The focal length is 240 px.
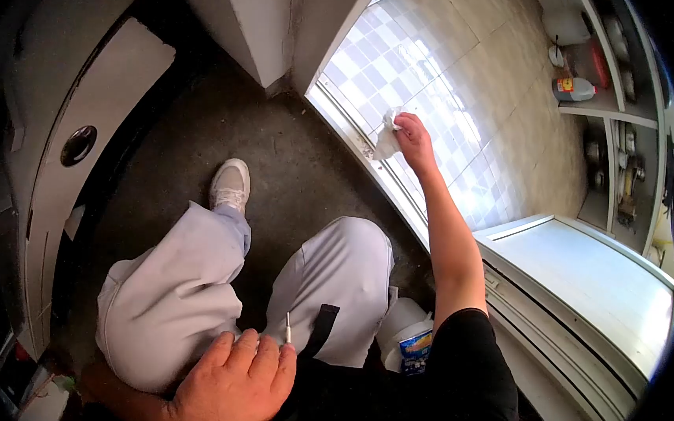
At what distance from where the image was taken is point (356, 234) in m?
0.389

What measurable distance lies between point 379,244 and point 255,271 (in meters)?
0.423

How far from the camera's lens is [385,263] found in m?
0.400

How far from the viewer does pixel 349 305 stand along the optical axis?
0.352 metres

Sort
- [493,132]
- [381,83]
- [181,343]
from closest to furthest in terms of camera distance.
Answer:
[181,343], [381,83], [493,132]

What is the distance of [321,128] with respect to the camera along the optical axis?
601mm

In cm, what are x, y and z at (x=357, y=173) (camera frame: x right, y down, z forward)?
(5.6, -10.2, 65.8)

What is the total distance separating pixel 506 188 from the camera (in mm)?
805

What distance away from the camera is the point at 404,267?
0.749m

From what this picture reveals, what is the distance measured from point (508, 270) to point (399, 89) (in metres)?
0.598

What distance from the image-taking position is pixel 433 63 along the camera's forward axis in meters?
0.610

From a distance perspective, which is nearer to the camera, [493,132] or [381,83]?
[381,83]

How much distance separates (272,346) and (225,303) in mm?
76

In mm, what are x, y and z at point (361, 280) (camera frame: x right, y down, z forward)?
(38, 107, 365)

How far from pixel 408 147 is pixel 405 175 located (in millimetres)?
213

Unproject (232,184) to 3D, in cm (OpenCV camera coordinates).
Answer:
(-24.8, -6.3, 53.9)

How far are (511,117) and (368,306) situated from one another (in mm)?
910

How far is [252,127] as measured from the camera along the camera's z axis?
561 mm

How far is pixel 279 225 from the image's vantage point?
0.641m

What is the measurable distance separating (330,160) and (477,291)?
46.3 centimetres

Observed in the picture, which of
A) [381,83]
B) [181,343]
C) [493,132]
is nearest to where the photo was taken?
[181,343]

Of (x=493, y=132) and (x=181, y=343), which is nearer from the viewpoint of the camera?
(x=181, y=343)
